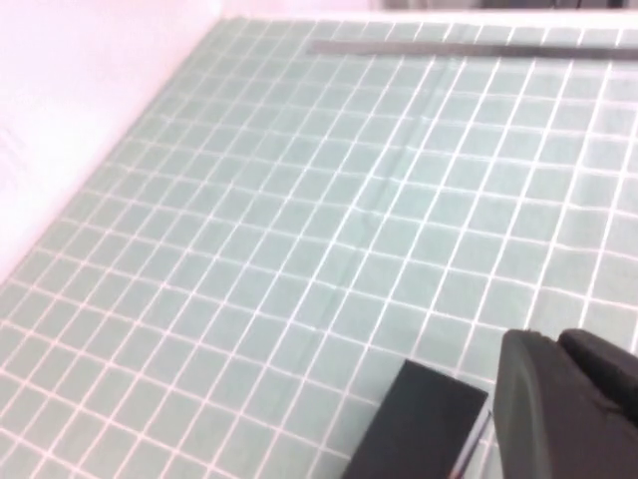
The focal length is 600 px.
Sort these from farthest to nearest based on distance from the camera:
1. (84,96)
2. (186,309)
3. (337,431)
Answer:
(84,96) > (186,309) > (337,431)

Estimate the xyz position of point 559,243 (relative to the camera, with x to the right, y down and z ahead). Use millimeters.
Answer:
(208, -3, 517)

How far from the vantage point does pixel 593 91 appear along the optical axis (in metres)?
0.608

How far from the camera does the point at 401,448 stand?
0.412m

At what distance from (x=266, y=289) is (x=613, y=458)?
0.521 m

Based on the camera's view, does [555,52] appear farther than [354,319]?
Yes

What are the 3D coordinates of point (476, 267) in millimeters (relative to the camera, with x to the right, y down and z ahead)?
(140, 18, 527)

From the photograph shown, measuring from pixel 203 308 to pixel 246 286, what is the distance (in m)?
0.047

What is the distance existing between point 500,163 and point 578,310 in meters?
0.175

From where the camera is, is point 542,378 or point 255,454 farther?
point 255,454

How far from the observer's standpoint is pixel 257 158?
700mm

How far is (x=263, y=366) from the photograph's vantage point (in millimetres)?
533

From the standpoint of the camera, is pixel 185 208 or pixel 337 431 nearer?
pixel 337 431

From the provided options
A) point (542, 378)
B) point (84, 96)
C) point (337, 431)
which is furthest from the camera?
point (84, 96)

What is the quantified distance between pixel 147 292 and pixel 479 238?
1.111ft

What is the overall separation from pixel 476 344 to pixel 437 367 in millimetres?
37

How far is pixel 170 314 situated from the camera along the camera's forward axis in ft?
1.970

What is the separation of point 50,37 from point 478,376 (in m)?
0.584

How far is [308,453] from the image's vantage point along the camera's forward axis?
475 mm

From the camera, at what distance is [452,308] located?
20.11 inches

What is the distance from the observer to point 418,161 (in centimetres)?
62.3

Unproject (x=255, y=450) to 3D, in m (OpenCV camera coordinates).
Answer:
(-0.048, 0.164, 0.490)

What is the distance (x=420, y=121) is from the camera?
0.656m
